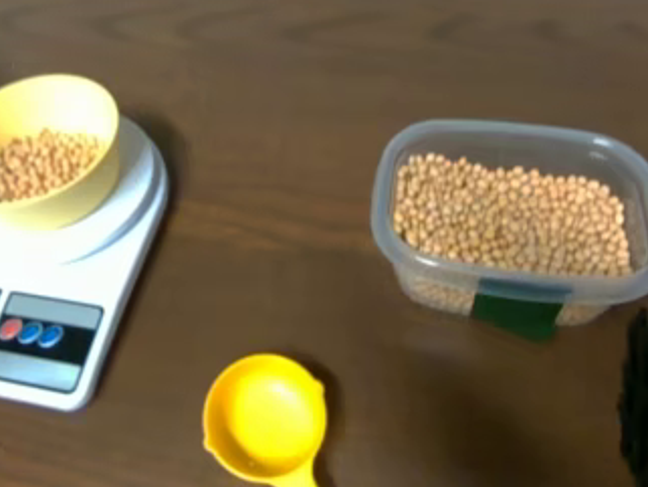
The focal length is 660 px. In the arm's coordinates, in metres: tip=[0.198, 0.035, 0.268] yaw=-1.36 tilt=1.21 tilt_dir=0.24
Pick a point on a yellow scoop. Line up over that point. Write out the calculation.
Yellow scoop: at (265, 405)
Spot straight below the gripper: below the picture
Gap right in the picture ≈ -0.023 m
Gap up in the picture ≈ 0.122 m
Picture right, in the arm's axes = (cos(yaw), sin(yaw)) = (cos(-1.36), sin(-1.36)) = (0.209, -0.978)
Picture up, in the arm's axes = (-sin(yaw), cos(yaw)) = (0.978, 0.209)
Move = gap right × picture right + gap up × picture up = -0.023 × (0.209, -0.978) + 0.122 × (0.978, 0.209) = (0.115, 0.048) m
Target = tip + move = (0.198, 0.035) + (0.115, 0.048) = (0.313, 0.083) m
Length of the move = √(0.115² + 0.048²) = 0.125 m
Lined up already (within 0.02 m)? 0.125 ≥ 0.02, so no
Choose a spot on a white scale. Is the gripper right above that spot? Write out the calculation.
White scale: at (13, 294)
Spot straight below the gripper: below the picture
Gap right in the picture ≈ -0.187 m
Gap up in the picture ≈ 0.197 m
Picture right, in the arm's axes = (cos(yaw), sin(yaw)) = (cos(-1.36), sin(-1.36)) = (0.209, -0.978)
Picture up, in the arm's axes = (-sin(yaw), cos(yaw)) = (0.978, 0.209)
Move = gap right × picture right + gap up × picture up = -0.187 × (0.209, -0.978) + 0.197 × (0.978, 0.209) = (0.154, 0.224) m
Target = tip + move = (0.198, 0.035) + (0.154, 0.224) = (0.352, 0.259) m
Length of the move = √(0.154² + 0.224²) = 0.272 m
Lined up (within 0.02 m)? 0.272 ≥ 0.02, so no
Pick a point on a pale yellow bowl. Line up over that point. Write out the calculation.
Pale yellow bowl: at (63, 104)
Spot straight below the gripper: below the picture
Gap right in the picture ≈ -0.168 m
Gap up in the picture ≈ 0.320 m
Picture right, in the arm's axes = (cos(yaw), sin(yaw)) = (cos(-1.36), sin(-1.36)) = (0.209, -0.978)
Picture up, in the arm's axes = (-sin(yaw), cos(yaw)) = (0.978, 0.209)
Move = gap right × picture right + gap up × picture up = -0.168 × (0.209, -0.978) + 0.320 × (0.978, 0.209) = (0.278, 0.231) m
Target = tip + move = (0.198, 0.035) + (0.278, 0.231) = (0.476, 0.266) m
Length of the move = √(0.278² + 0.231²) = 0.361 m
Lined up already (within 0.02 m)? 0.361 ≥ 0.02, so no
